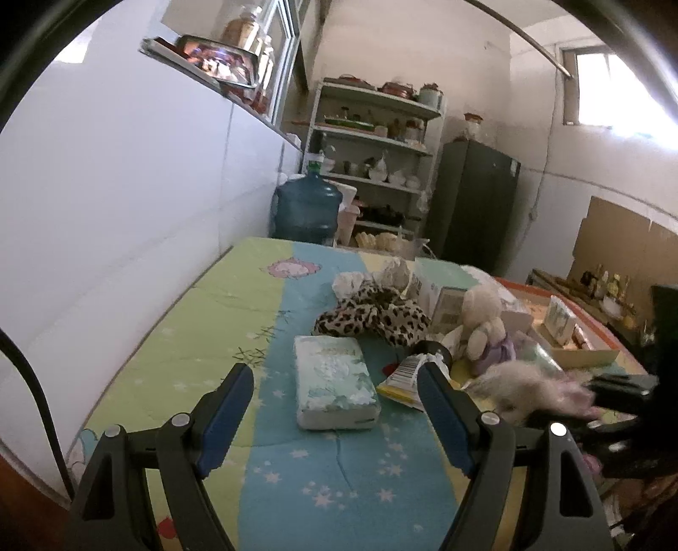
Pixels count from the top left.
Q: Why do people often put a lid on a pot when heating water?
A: A lid keeps heat and steam in, so the water boils sooner.
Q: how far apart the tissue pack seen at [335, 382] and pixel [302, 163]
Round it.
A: about 191 cm
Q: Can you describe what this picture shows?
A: A gripper with two dark fingers reaches over a table with a green and blue patterned cover, holding a pale pack, a leopard-print cloth item, soft toys and boxes, with shelves of kitchenware and a dark cabinet or fridge behind.
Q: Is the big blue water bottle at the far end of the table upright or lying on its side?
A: The big blue water bottle is standing upright.
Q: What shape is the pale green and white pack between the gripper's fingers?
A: It is a rectangular block with slightly rounded edges.
